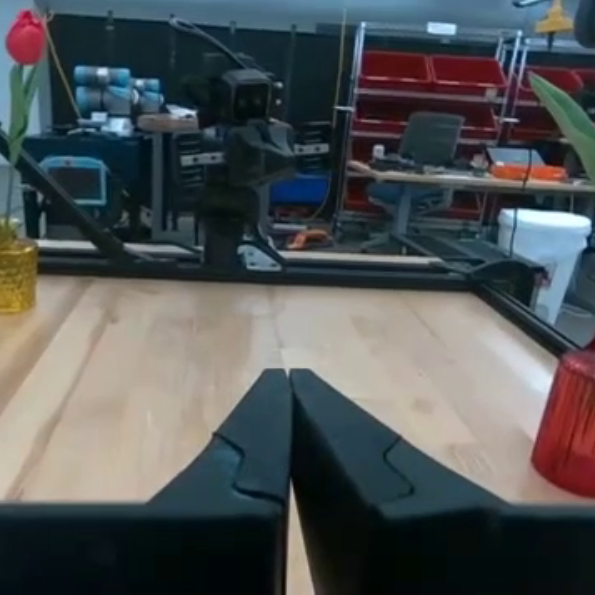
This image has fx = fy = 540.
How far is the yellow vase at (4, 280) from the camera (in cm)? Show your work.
Physical size ≈ 8.4 cm
Opposite edges: (4, 239), (4, 312)
Apparent size = 312 - 239 = 73 px
Distance = focal length × physical size / apparent size = 540 × 8.4 / 73 = 62.1 cm
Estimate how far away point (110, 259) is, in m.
0.754
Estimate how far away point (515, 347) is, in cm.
60.4
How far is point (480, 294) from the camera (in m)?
0.761
